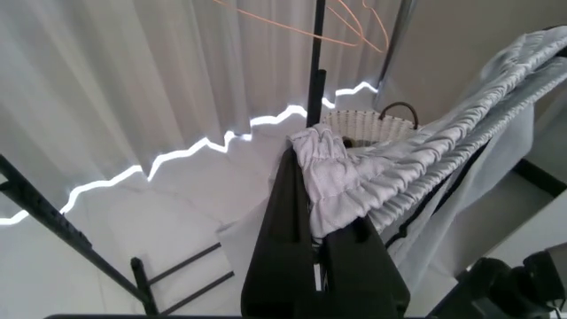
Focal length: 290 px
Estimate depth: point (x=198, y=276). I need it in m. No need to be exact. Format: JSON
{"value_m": 1.2}
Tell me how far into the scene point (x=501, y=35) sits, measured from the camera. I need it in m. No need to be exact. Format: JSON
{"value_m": 1.2}
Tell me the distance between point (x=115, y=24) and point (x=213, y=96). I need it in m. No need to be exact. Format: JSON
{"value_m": 0.5}
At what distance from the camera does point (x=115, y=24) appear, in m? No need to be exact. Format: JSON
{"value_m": 1.0}
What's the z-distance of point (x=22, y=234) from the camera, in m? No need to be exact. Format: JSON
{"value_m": 1.3}
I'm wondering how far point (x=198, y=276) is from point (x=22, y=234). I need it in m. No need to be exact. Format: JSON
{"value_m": 0.8}
